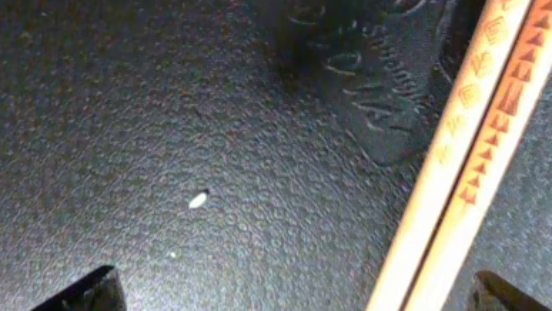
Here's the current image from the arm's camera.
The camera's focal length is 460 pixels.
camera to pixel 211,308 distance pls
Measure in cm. Pixel 211,308 sits about 15 cm away.
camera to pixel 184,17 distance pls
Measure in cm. Pixel 184,17 sits about 12 cm away.
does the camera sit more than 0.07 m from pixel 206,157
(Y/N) Y
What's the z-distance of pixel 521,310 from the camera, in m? The depth is 0.08 m.
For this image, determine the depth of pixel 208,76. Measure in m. Somewhere near 0.12 m.
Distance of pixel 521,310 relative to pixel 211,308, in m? Roughly 0.10 m in a straight line.
